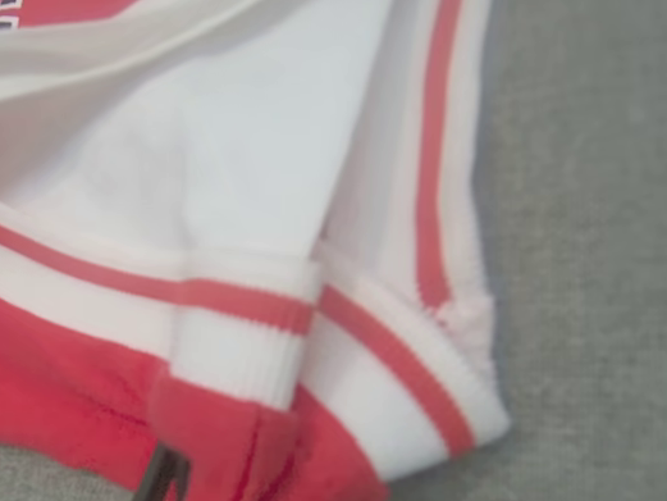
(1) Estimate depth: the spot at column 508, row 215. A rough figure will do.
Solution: Roughly 10 centimeters
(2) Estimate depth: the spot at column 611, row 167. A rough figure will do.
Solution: Roughly 10 centimeters
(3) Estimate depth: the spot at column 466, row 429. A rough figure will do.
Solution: Roughly 8 centimeters
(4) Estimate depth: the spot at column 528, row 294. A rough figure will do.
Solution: Roughly 9 centimeters
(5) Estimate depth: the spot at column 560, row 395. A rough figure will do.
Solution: Roughly 9 centimeters
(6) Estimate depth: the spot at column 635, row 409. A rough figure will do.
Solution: Roughly 8 centimeters
